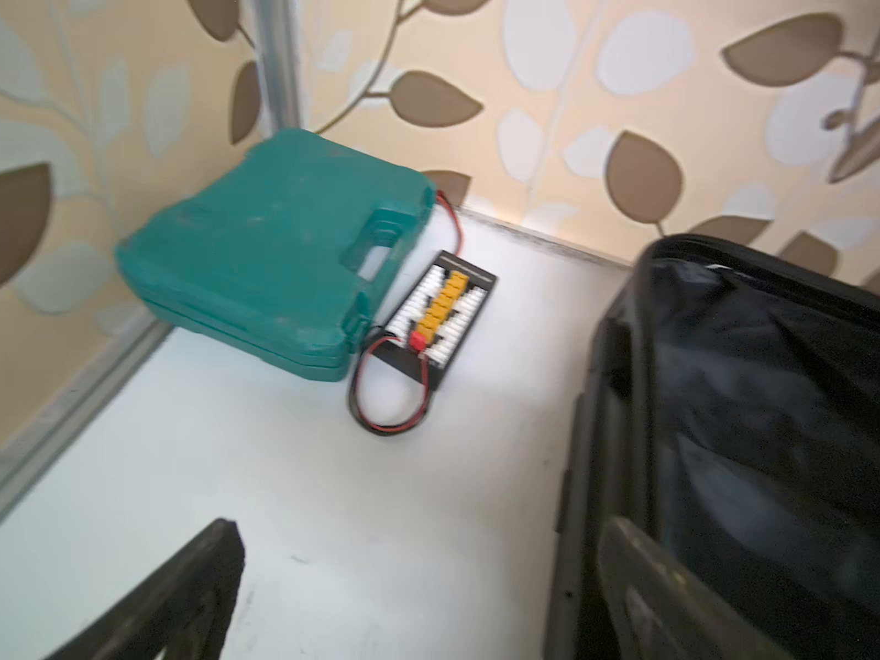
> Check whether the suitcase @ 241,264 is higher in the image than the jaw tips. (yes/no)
yes
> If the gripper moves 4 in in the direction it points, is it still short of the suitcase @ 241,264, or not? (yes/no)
yes
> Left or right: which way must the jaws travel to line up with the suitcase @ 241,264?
left
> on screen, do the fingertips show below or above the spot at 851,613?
above
